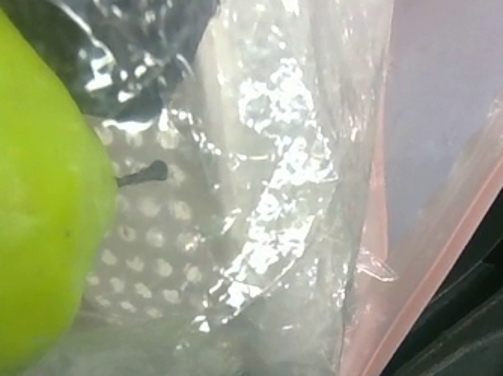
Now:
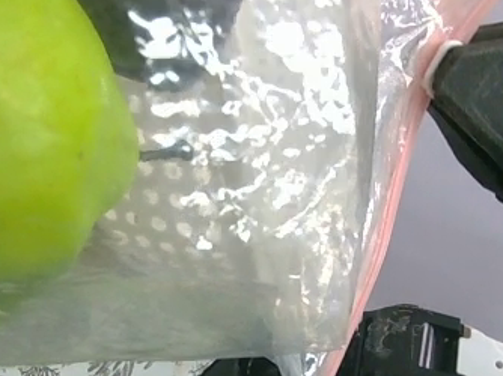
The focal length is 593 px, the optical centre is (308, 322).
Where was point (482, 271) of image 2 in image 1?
hidden
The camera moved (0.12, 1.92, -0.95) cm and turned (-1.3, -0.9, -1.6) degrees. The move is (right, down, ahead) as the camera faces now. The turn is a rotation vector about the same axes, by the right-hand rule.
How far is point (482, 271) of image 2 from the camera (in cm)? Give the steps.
In image 1: hidden, so can't triangulate
Depth ≈ 75.2 cm
